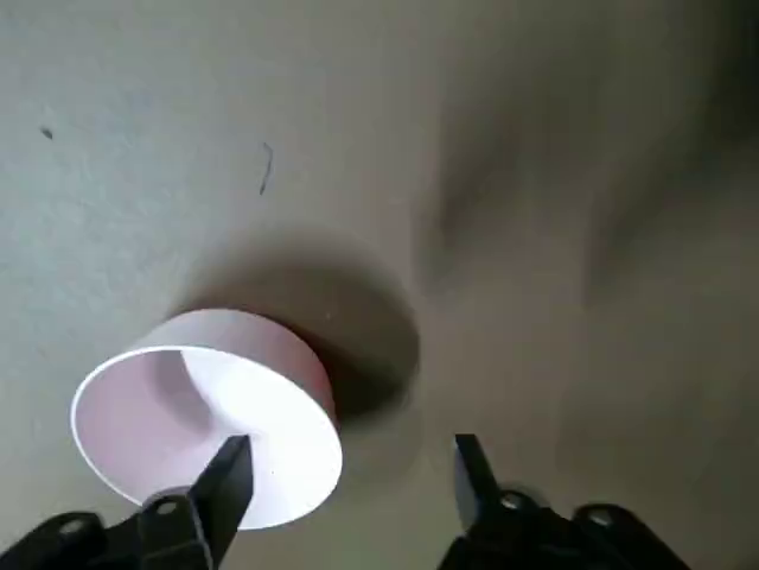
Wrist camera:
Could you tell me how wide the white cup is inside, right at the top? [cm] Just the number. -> 11.4
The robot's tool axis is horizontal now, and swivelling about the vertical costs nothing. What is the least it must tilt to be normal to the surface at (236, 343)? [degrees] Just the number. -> 13
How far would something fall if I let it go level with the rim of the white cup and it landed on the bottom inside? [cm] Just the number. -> 4.4
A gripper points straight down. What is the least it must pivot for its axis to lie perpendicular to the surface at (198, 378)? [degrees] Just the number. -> 3
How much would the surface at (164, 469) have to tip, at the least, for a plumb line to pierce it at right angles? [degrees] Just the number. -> 71
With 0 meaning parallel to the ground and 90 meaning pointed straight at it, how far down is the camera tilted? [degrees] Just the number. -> 59
